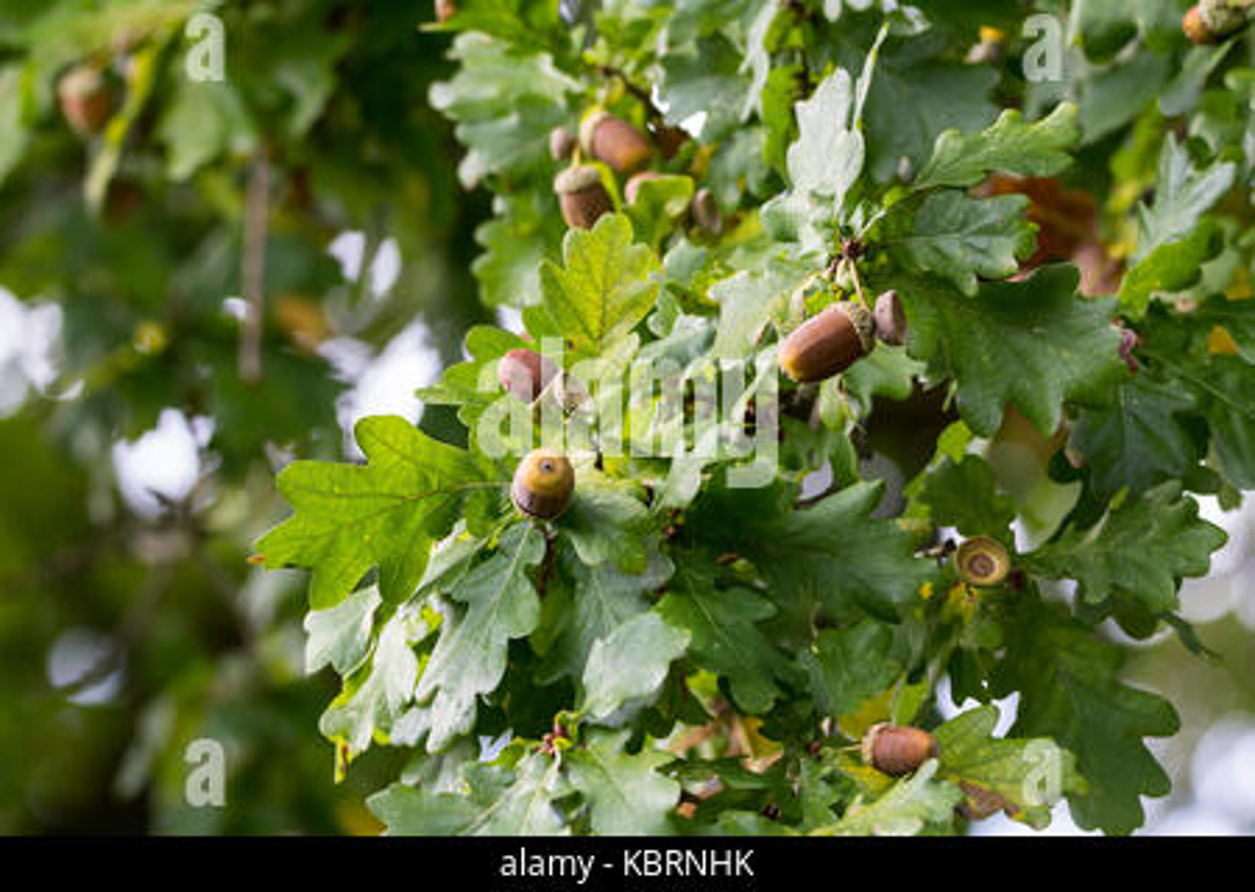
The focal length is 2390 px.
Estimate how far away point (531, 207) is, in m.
0.803
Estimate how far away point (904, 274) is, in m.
0.627
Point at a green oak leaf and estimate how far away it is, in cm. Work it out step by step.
Position in the image: (377, 511)
Edges: (266, 564), (486, 461)
Apparent size = √((486 − 266)² + (564 − 461)²) = 243 px
Real size ≈ 6.2 cm
Depth = focal length × real size ÷ apparent size = 2390 × 6.2 ÷ 243 = 61.0 cm
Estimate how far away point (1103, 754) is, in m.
0.670
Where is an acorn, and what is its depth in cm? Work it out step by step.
Position in the image: (829, 344)
Edges: (785, 372), (871, 316)
Apparent size = √((871 − 785)² + (372 − 316)²) = 103 px
Real size ≈ 2.6 cm
Depth = focal length × real size ÷ apparent size = 2390 × 2.6 ÷ 103 = 60.3 cm
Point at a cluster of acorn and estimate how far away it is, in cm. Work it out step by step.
Position in the image: (623, 163)
Edges: (550, 151), (712, 193)
Apparent size = √((712 − 550)² + (193 − 151)²) = 167 px
Real size ≈ 5.2 cm
Depth = focal length × real size ÷ apparent size = 2390 × 5.2 ÷ 167 = 74.4 cm
